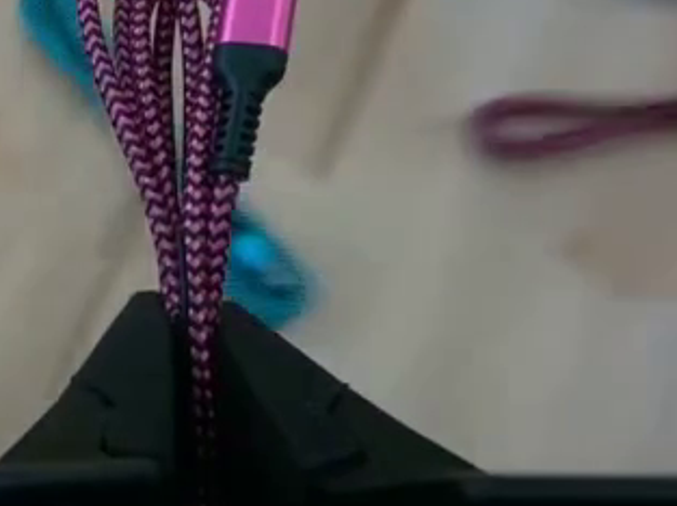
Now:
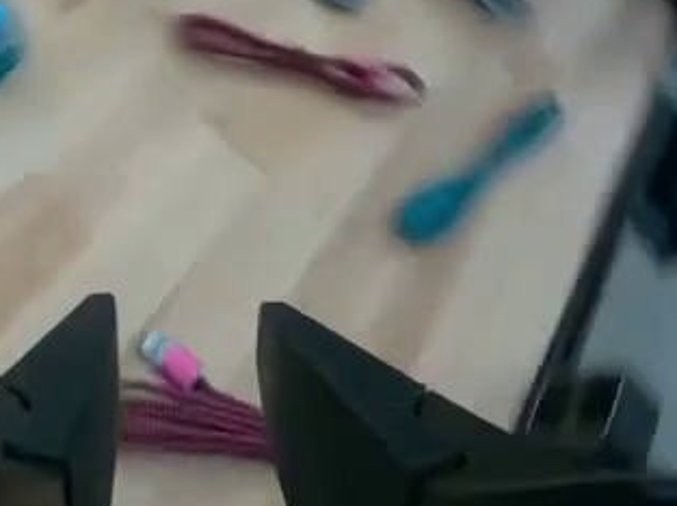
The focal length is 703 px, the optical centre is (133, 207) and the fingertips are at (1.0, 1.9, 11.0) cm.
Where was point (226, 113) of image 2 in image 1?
[583, 227]
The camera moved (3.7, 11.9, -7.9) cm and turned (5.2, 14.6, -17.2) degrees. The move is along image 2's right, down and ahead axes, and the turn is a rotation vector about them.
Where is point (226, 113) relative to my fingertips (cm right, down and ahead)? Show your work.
Match in image 1: (583, 227)
Lens distortion: small
With the camera's turn undone = (583, 227) rotated by (-5.2, -14.6, 17.2) degrees = (337, 379)
Shift in y = 379 - 113 = 266 px
Pixels from centre = 379 - 207 = 172 px
Depth = (focal length · move down - pixels from centre · move ahead) / shift = (703 · 11.9 - 172 · (-7.9)) / 266 = (8365.7 - (-1358.8)) / 266 = 9724.5 / 266 = 36.6 cm
Right of the camera = (x - centre x) · depth / focal length = (226 - 133) · 36.6 / 703 = 4.8 cm
Down from the camera = (y - centre y) · depth / focal length = (113 - 207) · 36.6 / 703 = -4.9 cm
From the fingertips = (right, down, depth) - fingertips = (4.8, -4.9, 36.6) - (1.0, 1.9, 11.0) = (3.8, -6.8, 25.6) cm
Would the fingertips close on that exact spot? no
